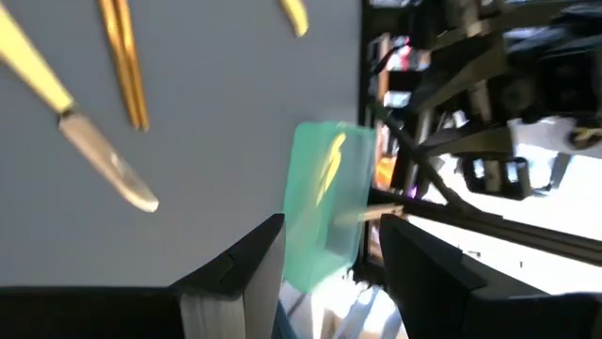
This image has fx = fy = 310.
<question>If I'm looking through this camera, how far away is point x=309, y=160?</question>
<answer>The depth is 43.0 centimetres.</answer>
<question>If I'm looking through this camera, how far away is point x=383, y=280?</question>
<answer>The depth is 78.6 centimetres.</answer>
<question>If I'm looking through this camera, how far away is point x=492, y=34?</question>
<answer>The depth is 22.6 centimetres.</answer>
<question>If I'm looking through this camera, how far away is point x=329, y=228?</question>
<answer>The depth is 61.8 centimetres.</answer>
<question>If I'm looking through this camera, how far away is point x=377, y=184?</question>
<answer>The depth is 72.0 centimetres.</answer>
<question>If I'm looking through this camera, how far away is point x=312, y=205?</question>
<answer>The depth is 43.3 centimetres.</answer>
